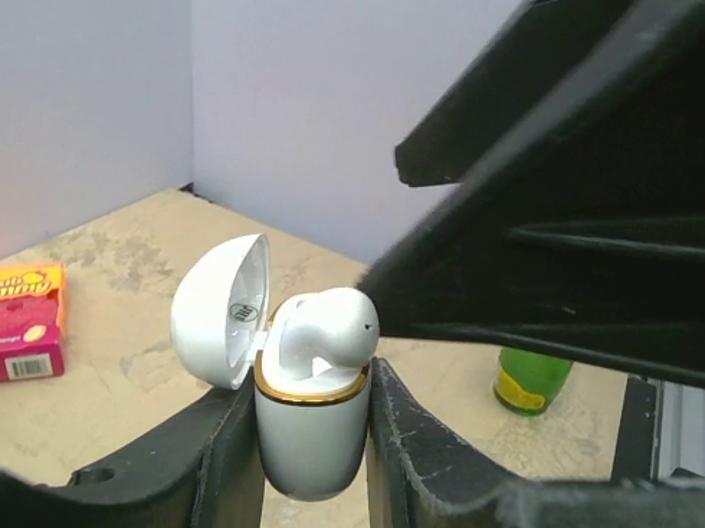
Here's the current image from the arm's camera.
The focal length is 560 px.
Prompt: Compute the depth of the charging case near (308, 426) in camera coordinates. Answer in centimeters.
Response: 10.0 centimeters

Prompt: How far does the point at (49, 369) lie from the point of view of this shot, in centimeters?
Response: 51.3 centimeters

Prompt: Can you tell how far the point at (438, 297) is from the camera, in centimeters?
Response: 10.7 centimeters

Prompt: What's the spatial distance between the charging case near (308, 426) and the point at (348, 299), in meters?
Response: 0.024 meters

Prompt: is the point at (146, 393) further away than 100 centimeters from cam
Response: no

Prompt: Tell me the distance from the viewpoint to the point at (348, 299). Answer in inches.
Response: 3.8 inches

